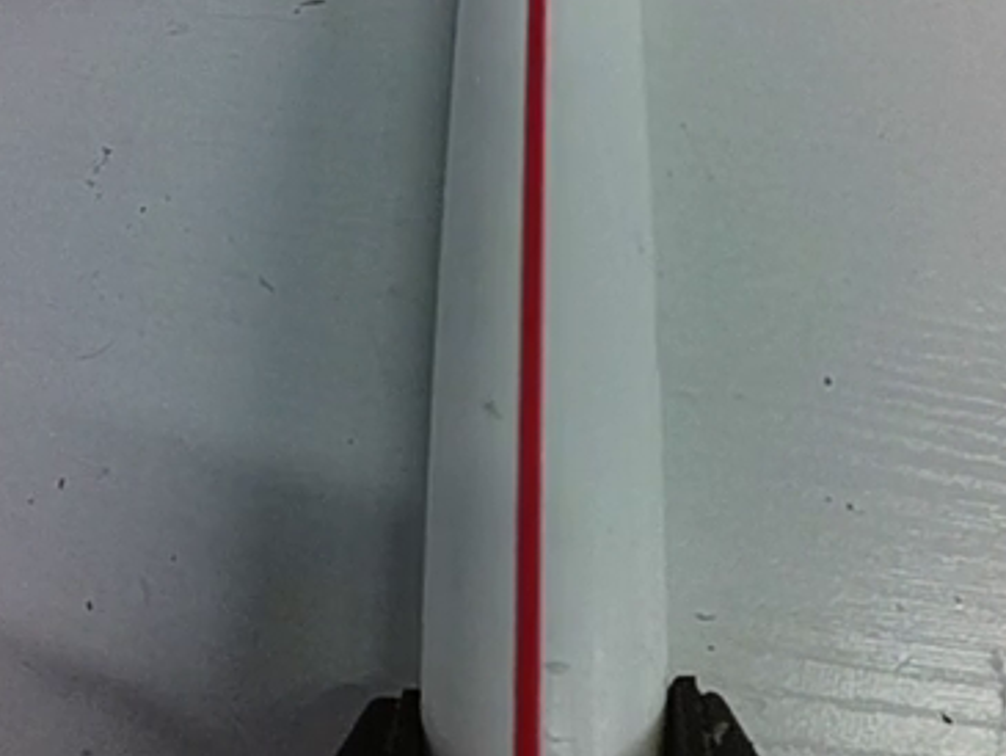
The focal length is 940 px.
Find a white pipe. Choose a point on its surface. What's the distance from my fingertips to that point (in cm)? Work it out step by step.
Where the fingertips would meet: at (558, 728), depth ≈ 9.4 cm
White pipe: at (588, 669), depth ≈ 8.9 cm
Forward = object depth - fingertip depth = 8.9 - 9.4 = -0.5 cm
Right of the fingertips ≈ 0.3 cm
Down from the fingertips ≈ -1.0 cm
Total distance = √(forward² + right² + down²) = √((-0.5)² + 0.3² + (-1.0)²) = 1.2 cm
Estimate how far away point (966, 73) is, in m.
0.135
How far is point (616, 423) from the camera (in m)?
0.107
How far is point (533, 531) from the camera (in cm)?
9.6
